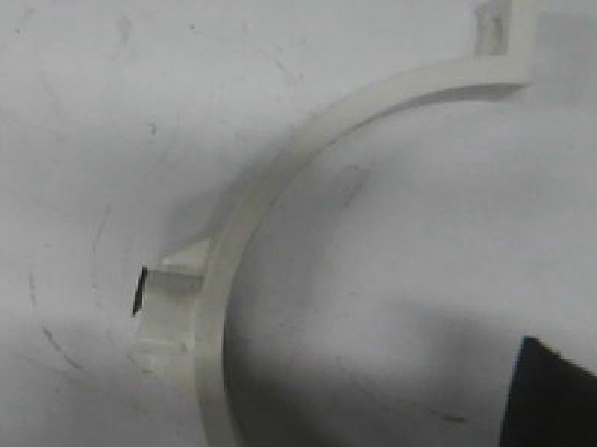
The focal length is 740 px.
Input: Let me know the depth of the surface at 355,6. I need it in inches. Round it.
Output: 7 inches
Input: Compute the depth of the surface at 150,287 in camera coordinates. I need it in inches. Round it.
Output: 6 inches
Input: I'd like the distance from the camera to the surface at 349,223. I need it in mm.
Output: 173 millimeters
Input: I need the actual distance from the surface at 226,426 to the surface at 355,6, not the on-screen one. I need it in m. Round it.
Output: 0.10 meters
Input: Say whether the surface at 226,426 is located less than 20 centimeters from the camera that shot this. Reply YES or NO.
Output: YES
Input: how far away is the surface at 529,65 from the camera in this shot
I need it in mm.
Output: 168 millimeters
